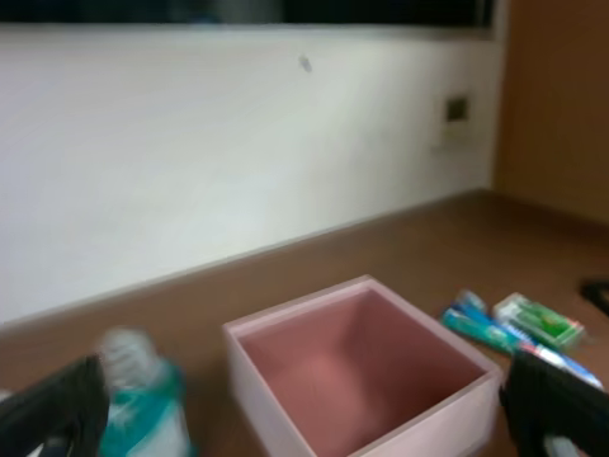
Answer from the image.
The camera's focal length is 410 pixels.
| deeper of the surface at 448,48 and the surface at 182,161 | surface at 448,48 |
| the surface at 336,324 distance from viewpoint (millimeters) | 505 |
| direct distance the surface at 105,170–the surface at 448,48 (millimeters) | 735 |
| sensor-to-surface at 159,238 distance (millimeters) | 681 |
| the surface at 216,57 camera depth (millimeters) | 633 |
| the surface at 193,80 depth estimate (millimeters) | 626 |
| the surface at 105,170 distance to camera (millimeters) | 603 |
